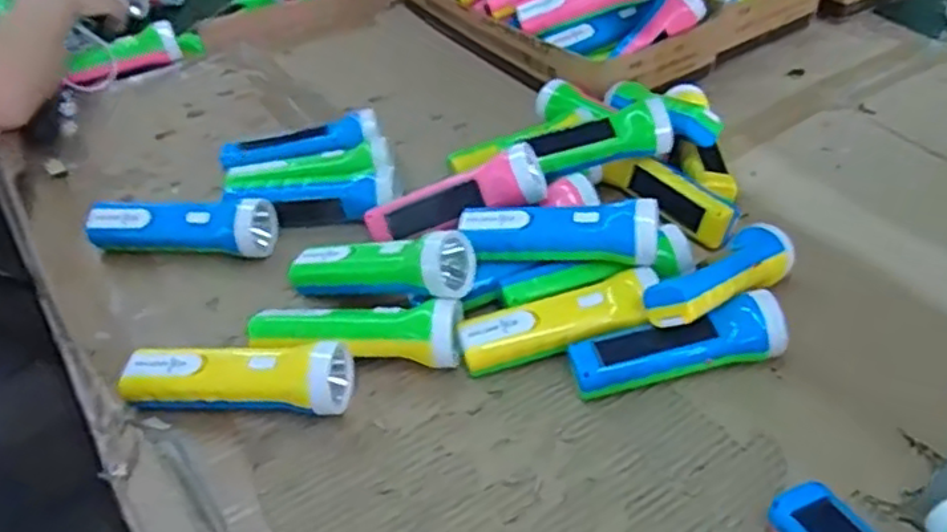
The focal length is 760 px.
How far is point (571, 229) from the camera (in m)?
0.598
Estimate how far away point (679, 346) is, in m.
0.565
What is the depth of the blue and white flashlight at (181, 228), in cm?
70.1
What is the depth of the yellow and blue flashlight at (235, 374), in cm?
57.1
